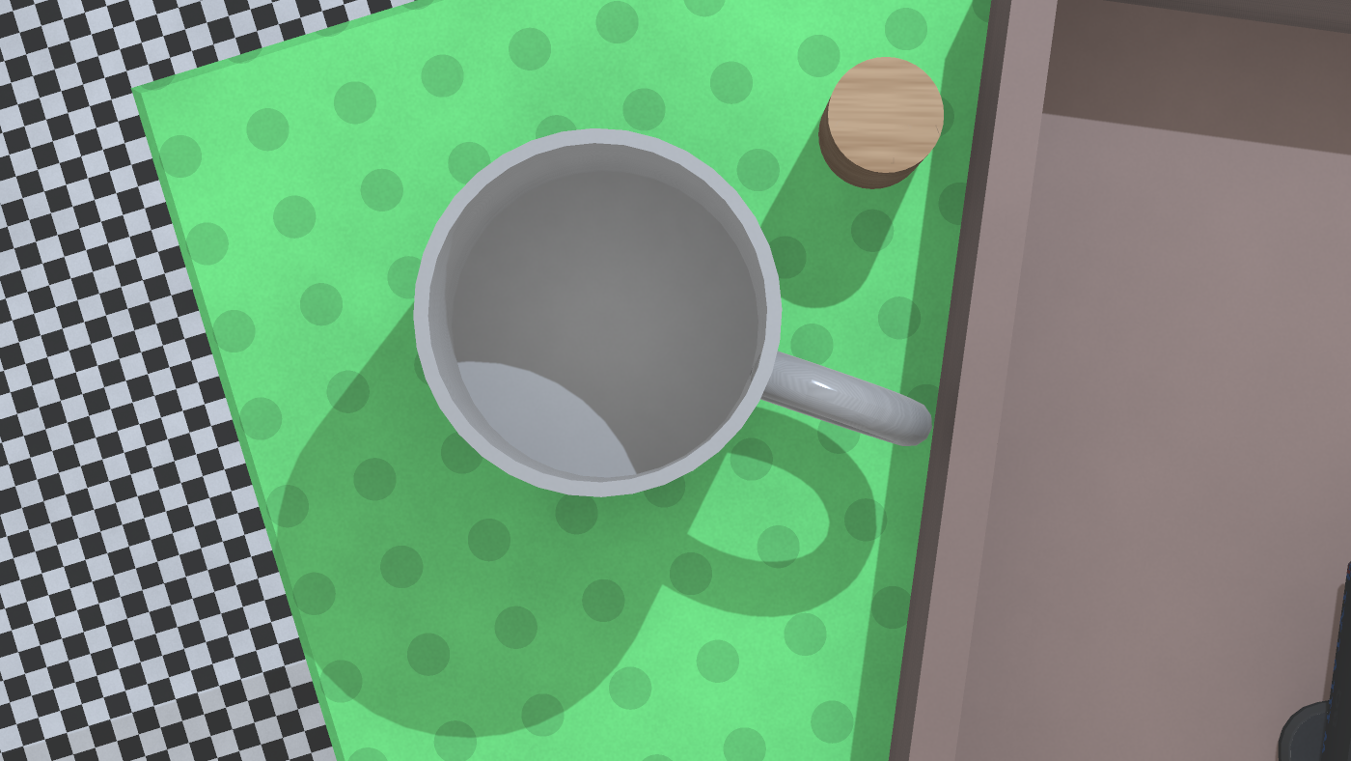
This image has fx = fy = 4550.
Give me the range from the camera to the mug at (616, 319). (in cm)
102.0 cm
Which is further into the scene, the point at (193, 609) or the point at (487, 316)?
the point at (193, 609)
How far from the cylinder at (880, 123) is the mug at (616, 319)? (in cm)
9.2 cm
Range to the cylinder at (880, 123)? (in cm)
96.0 cm
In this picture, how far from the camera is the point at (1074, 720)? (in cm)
102.0 cm
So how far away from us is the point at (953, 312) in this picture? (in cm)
100.6 cm
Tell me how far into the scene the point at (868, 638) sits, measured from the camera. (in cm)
102.4 cm
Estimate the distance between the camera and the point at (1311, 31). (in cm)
102.2 cm
